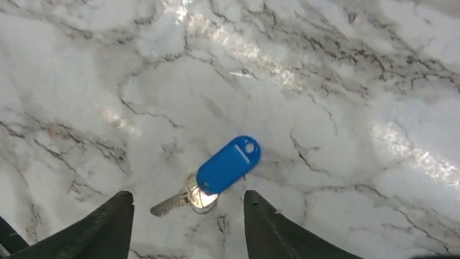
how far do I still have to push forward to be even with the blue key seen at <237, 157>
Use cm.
6.3 centimetres
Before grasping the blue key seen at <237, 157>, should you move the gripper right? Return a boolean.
true
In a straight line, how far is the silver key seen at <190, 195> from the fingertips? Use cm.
9.4 centimetres
